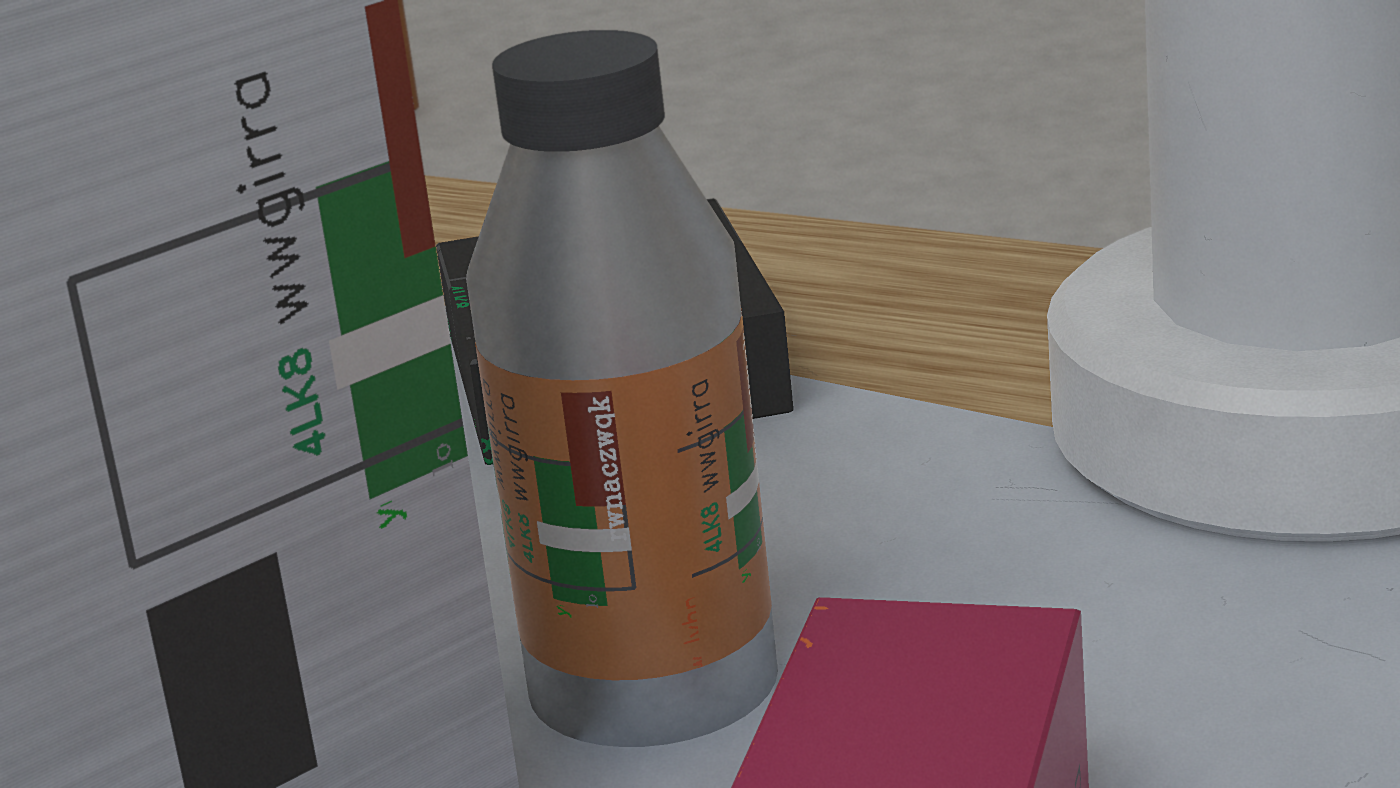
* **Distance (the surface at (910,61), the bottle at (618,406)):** 356.6 cm
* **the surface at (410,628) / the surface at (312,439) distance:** 4.2 cm
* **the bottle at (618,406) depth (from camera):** 46.0 cm
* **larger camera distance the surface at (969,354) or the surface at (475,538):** the surface at (969,354)
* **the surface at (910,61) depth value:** 397.2 cm
